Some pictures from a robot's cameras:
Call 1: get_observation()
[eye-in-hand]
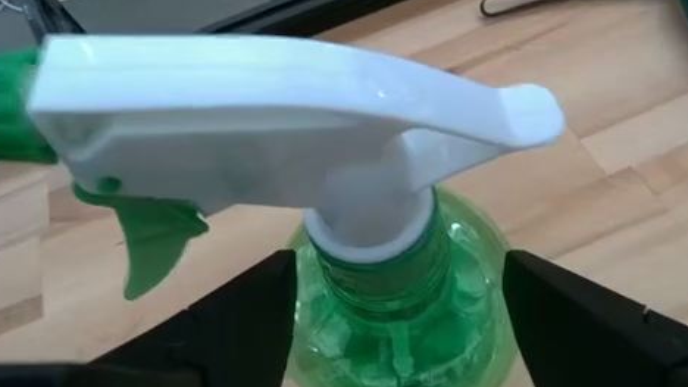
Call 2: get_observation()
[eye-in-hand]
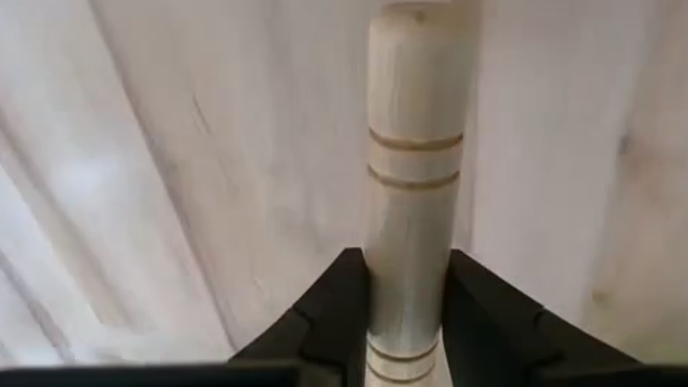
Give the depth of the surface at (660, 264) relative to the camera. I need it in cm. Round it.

That's 18 cm.

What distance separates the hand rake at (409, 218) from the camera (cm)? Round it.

I'd say 8 cm.

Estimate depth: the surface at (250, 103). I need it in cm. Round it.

18 cm.

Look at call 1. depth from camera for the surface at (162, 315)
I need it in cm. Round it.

About 22 cm from the camera.

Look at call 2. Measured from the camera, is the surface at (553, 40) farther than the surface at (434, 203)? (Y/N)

Y

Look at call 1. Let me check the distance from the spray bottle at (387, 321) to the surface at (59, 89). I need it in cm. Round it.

~10 cm

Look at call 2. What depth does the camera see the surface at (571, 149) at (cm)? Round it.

Its depth is about 16 cm.

